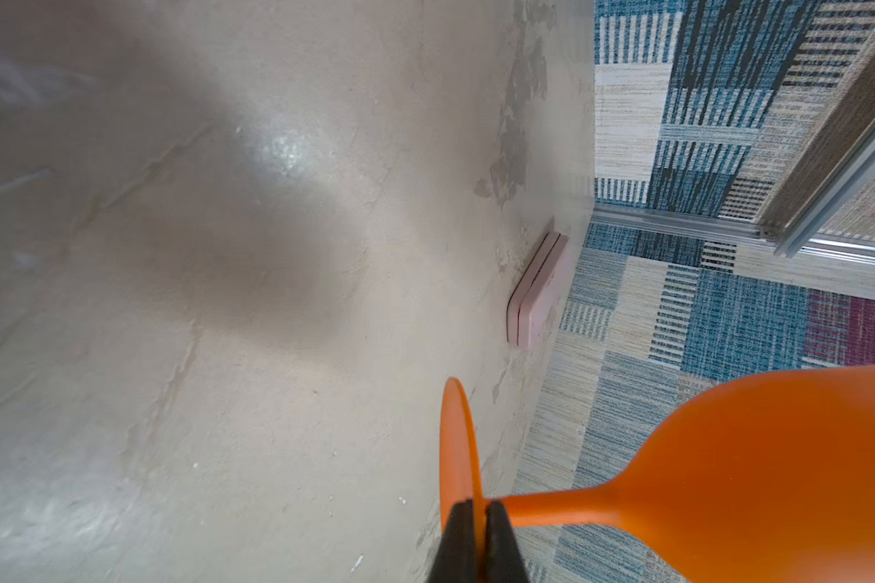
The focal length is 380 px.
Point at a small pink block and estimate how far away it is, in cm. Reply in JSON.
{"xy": [538, 292], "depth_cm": 42.3}
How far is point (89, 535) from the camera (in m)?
0.11
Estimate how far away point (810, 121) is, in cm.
54.4
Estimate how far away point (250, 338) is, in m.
0.14
